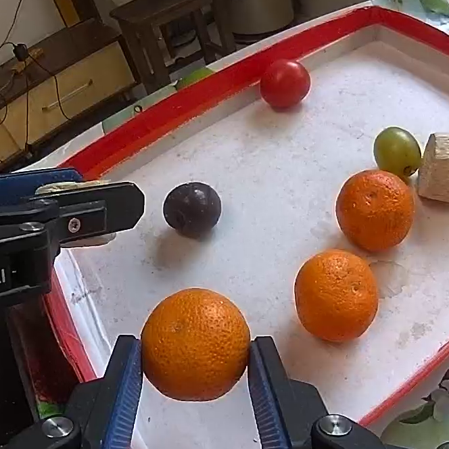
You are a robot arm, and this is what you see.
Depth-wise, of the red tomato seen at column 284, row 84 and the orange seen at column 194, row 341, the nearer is the orange.
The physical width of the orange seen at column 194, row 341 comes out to 0.031 meters.
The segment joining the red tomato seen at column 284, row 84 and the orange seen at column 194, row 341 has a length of 0.190 meters.
